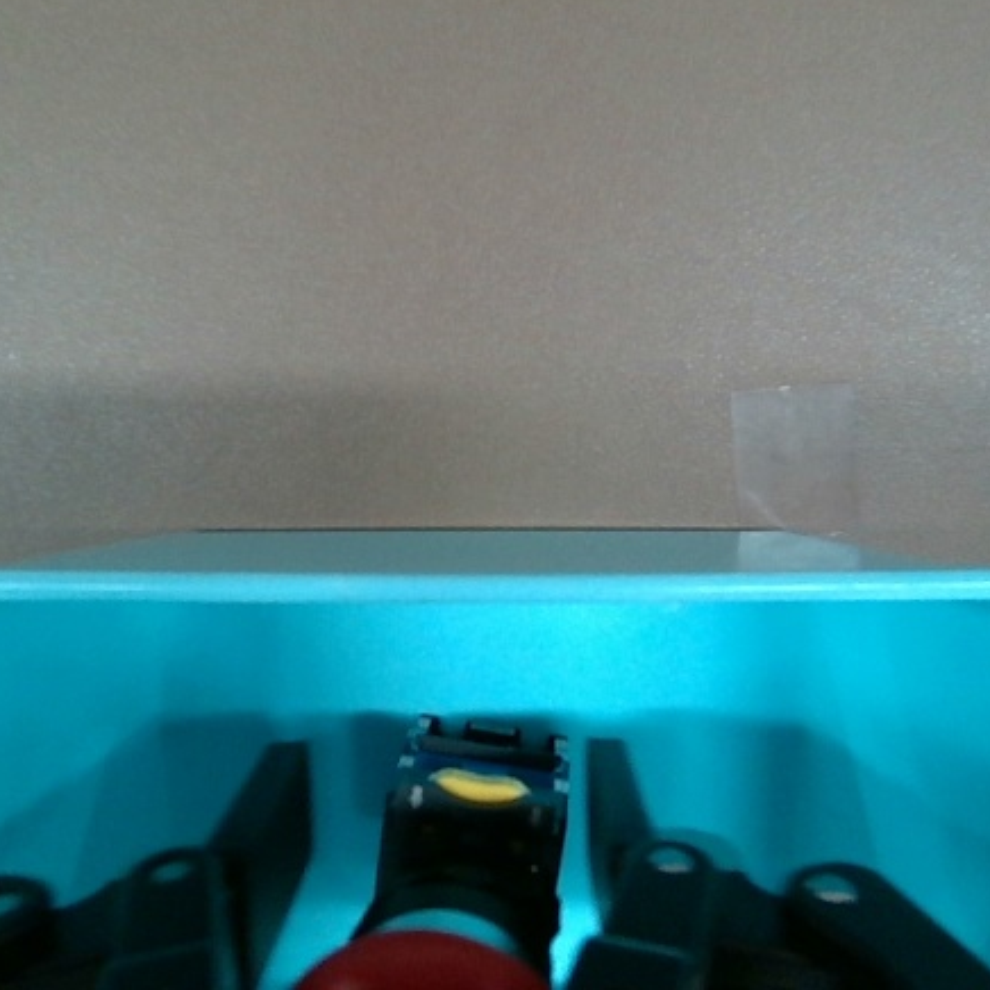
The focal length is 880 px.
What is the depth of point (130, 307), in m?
0.17
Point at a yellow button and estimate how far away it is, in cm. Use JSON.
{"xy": [473, 786], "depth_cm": 13.2}
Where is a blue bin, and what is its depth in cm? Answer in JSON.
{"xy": [820, 700], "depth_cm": 16.3}
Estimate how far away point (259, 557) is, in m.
0.12
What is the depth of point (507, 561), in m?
0.12
